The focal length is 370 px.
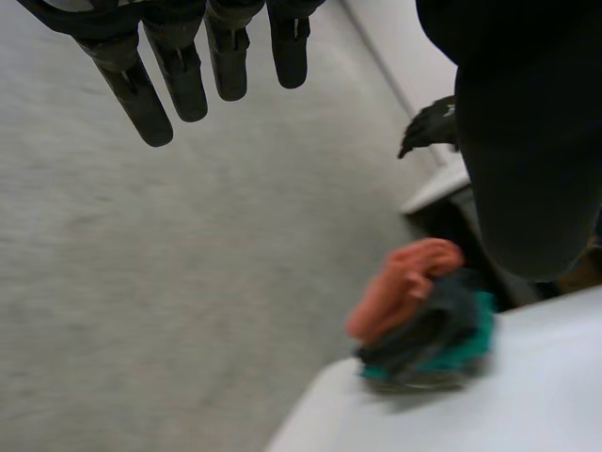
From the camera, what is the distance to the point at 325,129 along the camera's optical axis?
1554mm

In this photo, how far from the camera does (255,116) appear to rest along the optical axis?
1220 mm

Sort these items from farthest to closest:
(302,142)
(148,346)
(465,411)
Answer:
(302,142)
(148,346)
(465,411)

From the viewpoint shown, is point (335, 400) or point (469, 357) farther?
point (335, 400)

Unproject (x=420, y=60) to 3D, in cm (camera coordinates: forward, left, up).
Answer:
(231.3, -75.0, 106.2)

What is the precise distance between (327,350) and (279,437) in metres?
0.285

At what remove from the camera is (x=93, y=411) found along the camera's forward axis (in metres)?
0.562

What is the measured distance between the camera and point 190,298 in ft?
2.512

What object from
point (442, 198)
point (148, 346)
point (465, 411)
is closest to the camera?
point (465, 411)

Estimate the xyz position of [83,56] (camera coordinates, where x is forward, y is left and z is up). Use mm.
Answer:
(825, 493, 388)

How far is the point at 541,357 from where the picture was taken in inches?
20.70

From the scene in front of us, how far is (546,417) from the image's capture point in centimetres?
43.2

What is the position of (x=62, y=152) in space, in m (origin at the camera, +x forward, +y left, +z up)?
(0.699, 0.457, 0.147)

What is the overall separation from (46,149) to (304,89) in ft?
3.622

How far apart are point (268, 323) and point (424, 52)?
82.79 inches

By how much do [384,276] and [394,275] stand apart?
2.3 cm

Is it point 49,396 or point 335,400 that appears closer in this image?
point 49,396

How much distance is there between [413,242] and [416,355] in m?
1.218

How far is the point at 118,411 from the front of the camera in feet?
1.923

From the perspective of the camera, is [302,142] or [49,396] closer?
[49,396]

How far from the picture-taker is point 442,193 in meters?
1.643

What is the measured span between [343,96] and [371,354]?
1.525 meters

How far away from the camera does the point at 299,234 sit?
3.670ft
